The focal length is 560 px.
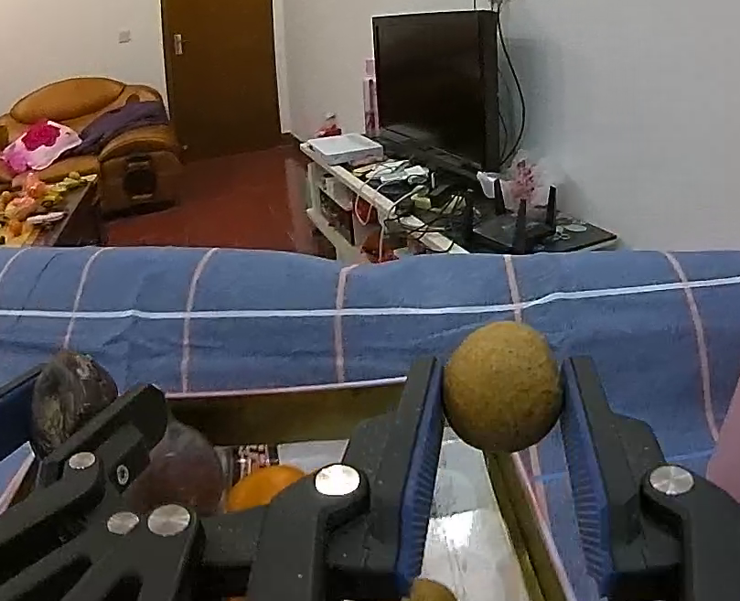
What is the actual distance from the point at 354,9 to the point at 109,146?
1646mm

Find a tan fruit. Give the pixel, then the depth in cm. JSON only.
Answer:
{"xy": [502, 399], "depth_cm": 10.7}

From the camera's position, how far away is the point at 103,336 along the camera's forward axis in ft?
1.023

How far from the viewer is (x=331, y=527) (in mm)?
75

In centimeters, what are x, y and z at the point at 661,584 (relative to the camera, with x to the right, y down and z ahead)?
(3.6, 4.0, 6.1)

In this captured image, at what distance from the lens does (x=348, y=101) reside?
2902 mm

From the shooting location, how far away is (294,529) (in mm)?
73

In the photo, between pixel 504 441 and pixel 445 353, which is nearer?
pixel 504 441

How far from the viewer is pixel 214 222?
9.840ft

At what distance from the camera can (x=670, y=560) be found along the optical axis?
6.1 centimetres

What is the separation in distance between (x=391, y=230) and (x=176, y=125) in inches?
122.70

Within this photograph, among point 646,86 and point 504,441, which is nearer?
point 504,441

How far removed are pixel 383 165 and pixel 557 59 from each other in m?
0.766

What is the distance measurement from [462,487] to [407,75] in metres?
1.775

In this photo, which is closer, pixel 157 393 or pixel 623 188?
pixel 157 393

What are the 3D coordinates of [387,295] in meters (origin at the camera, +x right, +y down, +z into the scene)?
(0.009, -0.002, 0.290)

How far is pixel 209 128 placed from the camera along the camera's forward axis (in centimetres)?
416.0

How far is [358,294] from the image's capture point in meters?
0.292
